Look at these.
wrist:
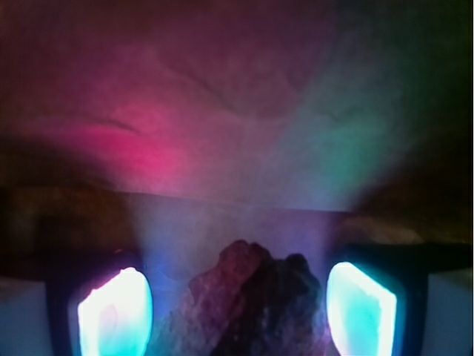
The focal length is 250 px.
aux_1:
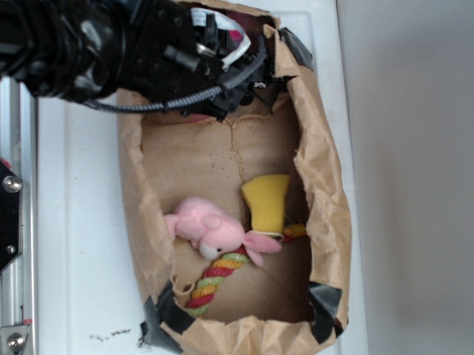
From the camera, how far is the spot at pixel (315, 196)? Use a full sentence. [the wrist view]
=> The estimated depth of the spot at pixel (315, 196) from the camera is 9.2 centimetres.
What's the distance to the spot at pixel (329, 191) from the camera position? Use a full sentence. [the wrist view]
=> Relative to the camera, the spot at pixel (329, 191) sits at a depth of 9.1 centimetres.
